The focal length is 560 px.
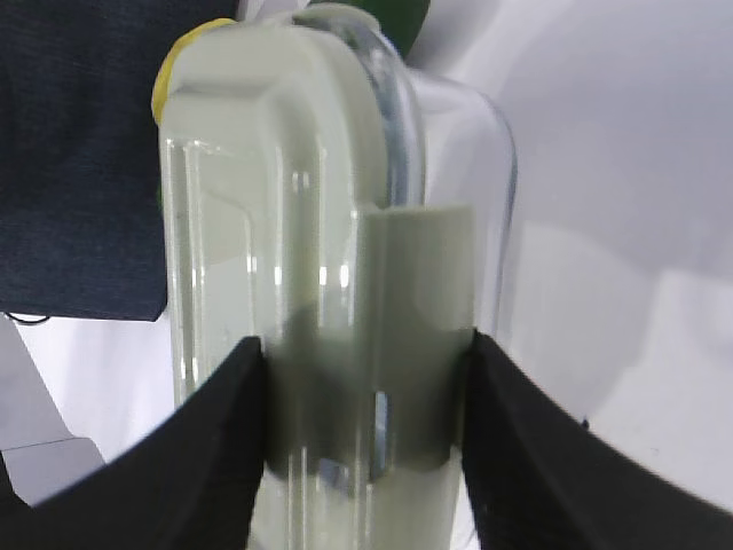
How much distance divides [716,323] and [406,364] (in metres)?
0.087

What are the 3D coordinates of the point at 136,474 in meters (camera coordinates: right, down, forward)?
(-0.029, 0.028, 0.072)

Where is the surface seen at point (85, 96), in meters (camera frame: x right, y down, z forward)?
(-0.138, -0.076, 0.275)

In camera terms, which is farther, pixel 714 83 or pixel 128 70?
pixel 128 70

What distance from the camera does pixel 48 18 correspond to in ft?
0.826

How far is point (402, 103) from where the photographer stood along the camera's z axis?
99mm

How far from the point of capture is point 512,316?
17.8cm

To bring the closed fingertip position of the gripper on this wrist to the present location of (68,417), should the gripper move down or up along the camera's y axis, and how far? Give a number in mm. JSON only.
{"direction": "down", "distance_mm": 116}

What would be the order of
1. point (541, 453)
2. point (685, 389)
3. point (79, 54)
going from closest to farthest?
point (541, 453), point (685, 389), point (79, 54)

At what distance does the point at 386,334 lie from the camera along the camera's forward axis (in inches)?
3.68

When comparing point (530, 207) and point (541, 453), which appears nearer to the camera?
point (541, 453)

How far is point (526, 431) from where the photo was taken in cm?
8.1

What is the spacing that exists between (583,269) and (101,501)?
0.444 ft

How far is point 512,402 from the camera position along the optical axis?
0.293 feet

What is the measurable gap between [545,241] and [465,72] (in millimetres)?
68

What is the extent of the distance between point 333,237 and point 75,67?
0.235 m

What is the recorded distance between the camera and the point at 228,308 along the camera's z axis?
0.122 metres

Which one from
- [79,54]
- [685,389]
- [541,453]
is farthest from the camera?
[79,54]

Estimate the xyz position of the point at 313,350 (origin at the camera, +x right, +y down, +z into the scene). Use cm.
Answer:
(-1.0, 1.7, 9.8)

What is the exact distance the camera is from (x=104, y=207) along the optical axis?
30.0 cm

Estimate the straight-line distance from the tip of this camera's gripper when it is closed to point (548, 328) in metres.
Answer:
0.073

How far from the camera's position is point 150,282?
33.9cm

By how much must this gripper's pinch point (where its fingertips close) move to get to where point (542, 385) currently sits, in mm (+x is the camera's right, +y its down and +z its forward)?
(53, 14, 48)

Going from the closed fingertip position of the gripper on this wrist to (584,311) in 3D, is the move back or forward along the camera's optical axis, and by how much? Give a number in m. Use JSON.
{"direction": "forward", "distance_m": 0.039}

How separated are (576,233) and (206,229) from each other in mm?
104
